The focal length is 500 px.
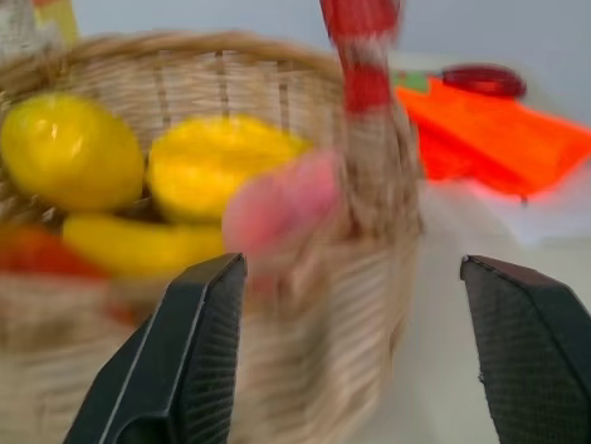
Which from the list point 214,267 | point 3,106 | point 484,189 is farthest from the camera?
point 484,189

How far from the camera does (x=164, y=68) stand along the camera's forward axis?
278 mm

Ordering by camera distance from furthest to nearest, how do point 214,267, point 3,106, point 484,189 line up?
1. point 484,189
2. point 3,106
3. point 214,267

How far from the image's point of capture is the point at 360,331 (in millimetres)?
151

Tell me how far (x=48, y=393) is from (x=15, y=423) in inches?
1.32

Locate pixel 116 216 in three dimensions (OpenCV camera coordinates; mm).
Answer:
(-88, -2, 247)

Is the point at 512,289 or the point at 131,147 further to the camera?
the point at 131,147

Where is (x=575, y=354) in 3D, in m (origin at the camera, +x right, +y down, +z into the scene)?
(0.037, 0.017, 0.063)

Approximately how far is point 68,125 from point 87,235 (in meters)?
0.05

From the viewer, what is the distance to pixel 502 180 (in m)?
0.34

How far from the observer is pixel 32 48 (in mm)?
262

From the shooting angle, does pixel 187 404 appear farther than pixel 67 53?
No

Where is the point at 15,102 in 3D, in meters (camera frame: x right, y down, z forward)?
(-0.139, -0.059, 0.252)

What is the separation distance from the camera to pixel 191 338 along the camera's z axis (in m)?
0.07

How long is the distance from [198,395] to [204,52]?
23.9cm

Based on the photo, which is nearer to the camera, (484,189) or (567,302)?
(567,302)

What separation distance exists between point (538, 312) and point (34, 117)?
22.6 centimetres

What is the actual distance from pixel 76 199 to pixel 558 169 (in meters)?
0.32

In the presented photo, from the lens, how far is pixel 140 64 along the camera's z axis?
27.7cm

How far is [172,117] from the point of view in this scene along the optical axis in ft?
0.93

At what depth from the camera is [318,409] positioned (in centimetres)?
16.0

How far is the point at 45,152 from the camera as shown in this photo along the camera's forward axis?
0.23 meters
